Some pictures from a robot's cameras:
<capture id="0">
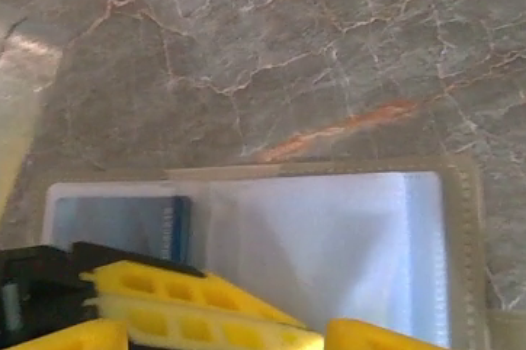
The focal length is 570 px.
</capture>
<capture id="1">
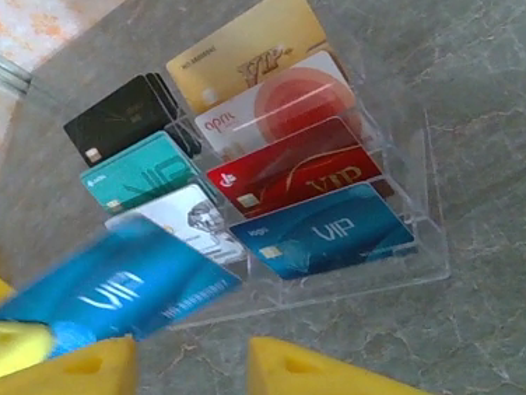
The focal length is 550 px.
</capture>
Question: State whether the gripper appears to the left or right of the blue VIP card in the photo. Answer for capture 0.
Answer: right

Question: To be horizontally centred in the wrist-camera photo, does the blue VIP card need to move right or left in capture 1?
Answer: left

